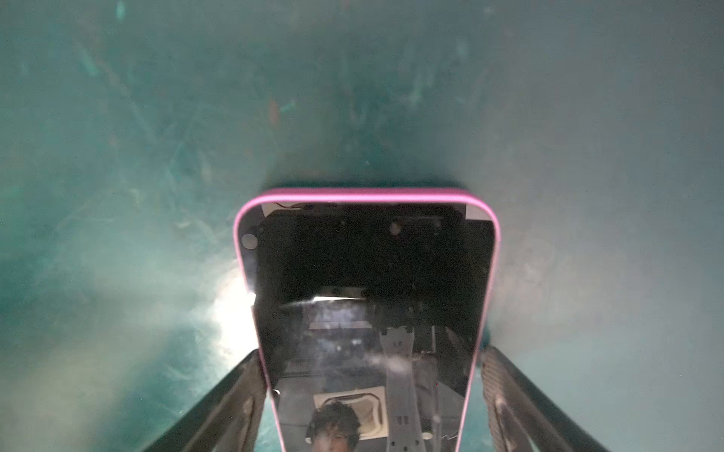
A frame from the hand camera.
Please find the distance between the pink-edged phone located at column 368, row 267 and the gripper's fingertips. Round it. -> approx 4 cm
